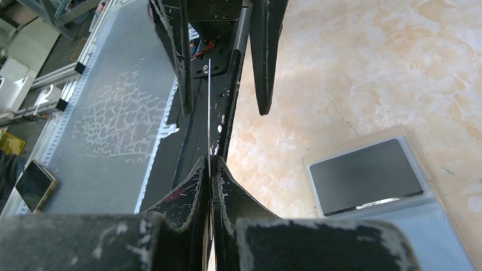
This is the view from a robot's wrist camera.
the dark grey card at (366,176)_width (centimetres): 5.0
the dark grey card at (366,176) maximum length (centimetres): 8.6
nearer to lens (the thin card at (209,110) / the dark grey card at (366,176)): dark grey card
